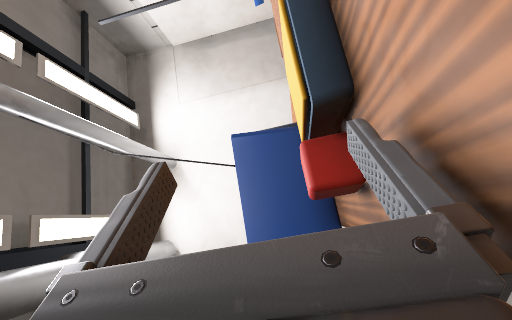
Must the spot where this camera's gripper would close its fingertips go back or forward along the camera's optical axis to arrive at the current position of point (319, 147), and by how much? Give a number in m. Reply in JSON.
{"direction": "forward", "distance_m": 0.070}

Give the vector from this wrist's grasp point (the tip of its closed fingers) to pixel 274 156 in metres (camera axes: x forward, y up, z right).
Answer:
(0.296, 0.003, 0.034)

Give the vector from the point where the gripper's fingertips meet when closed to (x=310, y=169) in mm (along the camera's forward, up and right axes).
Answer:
(66, -11, 48)

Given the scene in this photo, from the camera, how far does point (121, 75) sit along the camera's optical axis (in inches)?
235.14

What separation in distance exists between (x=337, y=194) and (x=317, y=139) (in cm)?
5.8

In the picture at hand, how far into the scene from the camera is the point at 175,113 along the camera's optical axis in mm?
5729

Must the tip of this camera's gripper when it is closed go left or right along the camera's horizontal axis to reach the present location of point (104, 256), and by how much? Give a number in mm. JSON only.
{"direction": "left", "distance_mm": 59}

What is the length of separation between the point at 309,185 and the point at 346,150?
4.5 centimetres

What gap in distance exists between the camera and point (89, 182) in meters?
4.159

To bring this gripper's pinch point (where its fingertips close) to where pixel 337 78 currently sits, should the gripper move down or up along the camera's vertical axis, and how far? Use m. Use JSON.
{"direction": "up", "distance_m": 0.061}

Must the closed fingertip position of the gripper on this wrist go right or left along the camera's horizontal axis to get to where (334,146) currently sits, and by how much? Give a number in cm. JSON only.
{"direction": "right", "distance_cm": 7.0}

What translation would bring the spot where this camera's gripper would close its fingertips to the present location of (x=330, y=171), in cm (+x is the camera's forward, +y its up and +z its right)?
(6.1, -1.3, 6.5)

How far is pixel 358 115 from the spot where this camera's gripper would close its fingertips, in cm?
10.2

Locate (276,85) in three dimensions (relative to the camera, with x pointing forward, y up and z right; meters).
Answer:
(5.432, 1.616, 0.445)

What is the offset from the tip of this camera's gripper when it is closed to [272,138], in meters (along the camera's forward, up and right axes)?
(0.304, 0.037, 0.031)

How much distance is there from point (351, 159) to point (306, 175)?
4.1 cm

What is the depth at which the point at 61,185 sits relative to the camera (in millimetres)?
3849

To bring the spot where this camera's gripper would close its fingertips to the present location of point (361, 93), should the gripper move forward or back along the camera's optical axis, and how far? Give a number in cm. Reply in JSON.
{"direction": "forward", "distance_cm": 3.0}

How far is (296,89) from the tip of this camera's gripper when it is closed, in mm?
106

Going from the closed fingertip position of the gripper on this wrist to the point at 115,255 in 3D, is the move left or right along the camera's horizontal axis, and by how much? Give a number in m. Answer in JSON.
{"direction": "left", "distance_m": 0.056}
